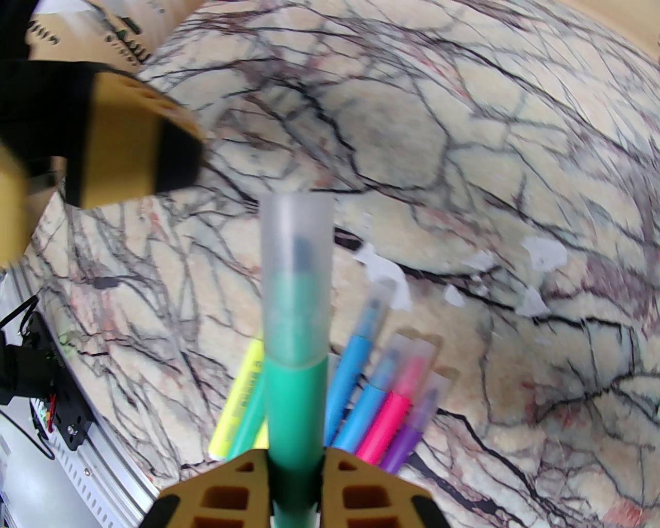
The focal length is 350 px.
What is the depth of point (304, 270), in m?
0.064
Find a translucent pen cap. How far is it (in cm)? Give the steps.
Location: (296, 220)
Endpoints: (262, 280), (330, 280)
Apparent span = 330 - 262 = 68 px
Physical span: about 1.3 cm
Distance = focal length * physical span / apparent span = 350 * 1.3 / 68 = 6.7 cm
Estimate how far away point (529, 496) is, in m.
0.142
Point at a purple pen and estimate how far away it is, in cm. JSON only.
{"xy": [436, 385], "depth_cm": 19.1}
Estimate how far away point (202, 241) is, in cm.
28.7
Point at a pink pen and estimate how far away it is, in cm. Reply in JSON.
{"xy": [390, 416], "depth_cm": 18.5}
